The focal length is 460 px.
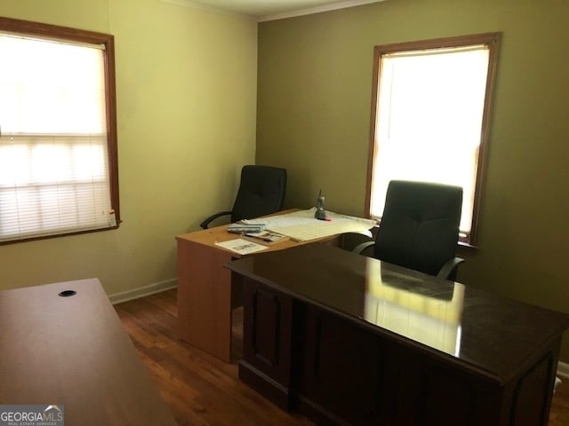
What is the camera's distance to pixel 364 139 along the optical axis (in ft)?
12.0

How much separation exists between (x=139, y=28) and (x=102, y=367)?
2.93 metres

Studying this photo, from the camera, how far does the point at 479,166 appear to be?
119 inches

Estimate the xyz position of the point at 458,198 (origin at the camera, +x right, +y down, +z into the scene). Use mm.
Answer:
(1039, -88, 2725)

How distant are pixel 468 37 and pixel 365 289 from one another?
194 centimetres

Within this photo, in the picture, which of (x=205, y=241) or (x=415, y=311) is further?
(x=205, y=241)

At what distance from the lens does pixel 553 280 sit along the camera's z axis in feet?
9.24

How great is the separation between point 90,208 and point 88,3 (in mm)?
1474

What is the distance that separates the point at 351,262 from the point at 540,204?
51.4 inches

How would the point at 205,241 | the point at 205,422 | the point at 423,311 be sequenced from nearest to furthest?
the point at 423,311 → the point at 205,422 → the point at 205,241

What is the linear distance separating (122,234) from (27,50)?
1.48 m

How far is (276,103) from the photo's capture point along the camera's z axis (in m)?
4.29

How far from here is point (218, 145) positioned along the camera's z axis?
4.23 metres

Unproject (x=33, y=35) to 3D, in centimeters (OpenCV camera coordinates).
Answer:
(-165, -117, 299)

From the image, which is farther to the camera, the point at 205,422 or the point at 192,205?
the point at 192,205

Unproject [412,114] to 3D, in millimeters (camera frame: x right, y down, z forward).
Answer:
(941, -726, 3340)

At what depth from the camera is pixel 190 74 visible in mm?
3914

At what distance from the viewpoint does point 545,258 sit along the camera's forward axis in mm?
2832

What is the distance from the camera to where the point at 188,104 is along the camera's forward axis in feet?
13.0

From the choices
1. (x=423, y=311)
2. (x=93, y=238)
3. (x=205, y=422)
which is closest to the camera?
(x=423, y=311)

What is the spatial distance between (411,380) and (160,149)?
9.19 ft

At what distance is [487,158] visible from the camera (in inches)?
118

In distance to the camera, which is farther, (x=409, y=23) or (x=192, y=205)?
(x=192, y=205)
